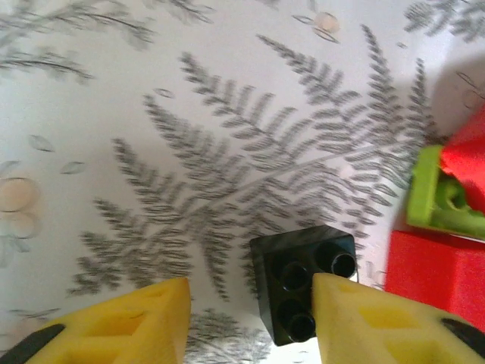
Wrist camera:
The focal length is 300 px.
Query: The camera is staying still. Which way should the red plastic brick at pixel (x=432, y=269) move so it's centred from side to side in the photo? Format: JSON
Result: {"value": "left"}
Query: Pretend the robot grabs the small black plastic lego brick at pixel (x=299, y=265) and brings it to the red plastic brick at pixel (x=432, y=269). Does the gripper carry it left or right in the frame? Format: JSON
Result: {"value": "right"}
